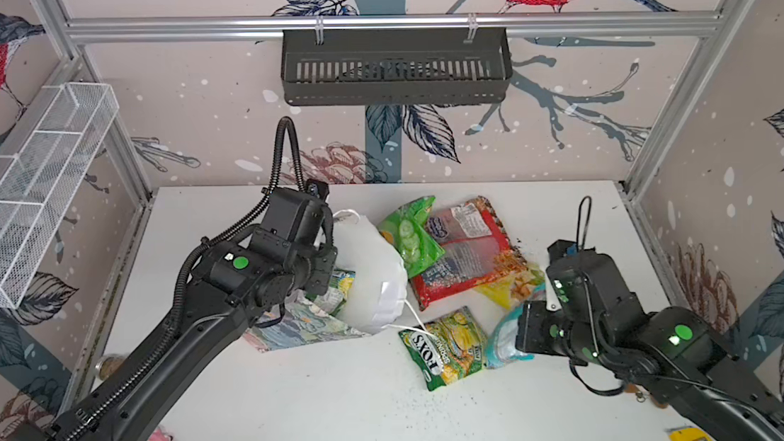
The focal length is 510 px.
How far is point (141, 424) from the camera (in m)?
0.507
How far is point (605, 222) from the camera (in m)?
1.165
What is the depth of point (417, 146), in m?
1.195
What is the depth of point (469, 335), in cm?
94.6
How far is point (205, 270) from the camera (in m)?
0.522
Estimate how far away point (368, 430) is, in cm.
87.8
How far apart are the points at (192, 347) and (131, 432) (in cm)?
11.0
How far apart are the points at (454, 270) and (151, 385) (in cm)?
67.3
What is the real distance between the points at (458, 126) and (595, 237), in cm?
38.8
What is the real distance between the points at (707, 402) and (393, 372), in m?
0.554
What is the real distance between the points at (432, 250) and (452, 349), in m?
0.182
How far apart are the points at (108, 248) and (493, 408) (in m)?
0.876
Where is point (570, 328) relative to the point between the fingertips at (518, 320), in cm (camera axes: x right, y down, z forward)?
1.5, -1.6, -15.2
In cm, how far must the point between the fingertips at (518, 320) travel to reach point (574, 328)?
16.1
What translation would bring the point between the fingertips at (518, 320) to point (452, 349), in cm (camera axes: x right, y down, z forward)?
-6.4, 8.4, 18.3
